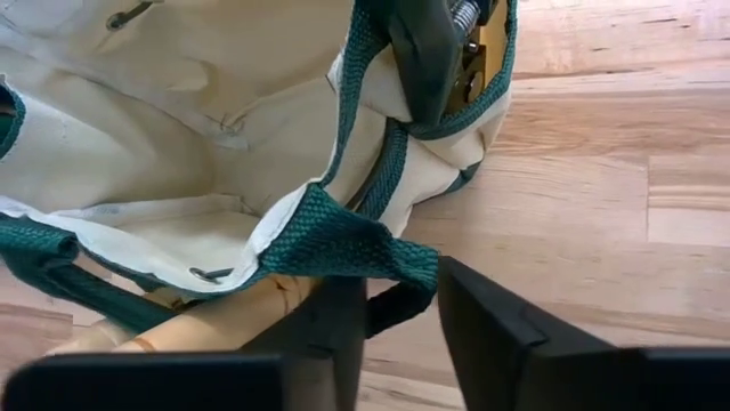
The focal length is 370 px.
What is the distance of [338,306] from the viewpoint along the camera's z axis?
0.073 meters

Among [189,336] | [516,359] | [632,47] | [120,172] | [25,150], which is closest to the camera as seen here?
[516,359]

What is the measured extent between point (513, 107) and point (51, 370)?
22.0 cm

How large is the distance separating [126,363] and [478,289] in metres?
0.066

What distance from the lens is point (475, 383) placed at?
0.255 ft

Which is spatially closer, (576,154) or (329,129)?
(576,154)

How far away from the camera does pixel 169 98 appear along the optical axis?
19.7cm

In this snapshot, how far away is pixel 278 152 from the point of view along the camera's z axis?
24.5cm

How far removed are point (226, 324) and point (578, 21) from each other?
229 millimetres

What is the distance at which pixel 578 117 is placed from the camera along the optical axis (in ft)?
0.653

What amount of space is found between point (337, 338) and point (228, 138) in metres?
0.214

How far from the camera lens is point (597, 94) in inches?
7.76

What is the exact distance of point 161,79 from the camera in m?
0.186

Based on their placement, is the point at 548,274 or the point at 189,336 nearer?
the point at 189,336

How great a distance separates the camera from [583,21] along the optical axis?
0.202 m

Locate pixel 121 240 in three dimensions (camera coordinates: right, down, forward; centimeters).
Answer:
(-8.7, 1.2, 12.7)

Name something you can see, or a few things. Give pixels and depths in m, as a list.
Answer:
- bag [171, 136]: 0.205 m

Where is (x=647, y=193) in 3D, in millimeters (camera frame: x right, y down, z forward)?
(140, -6, 186)
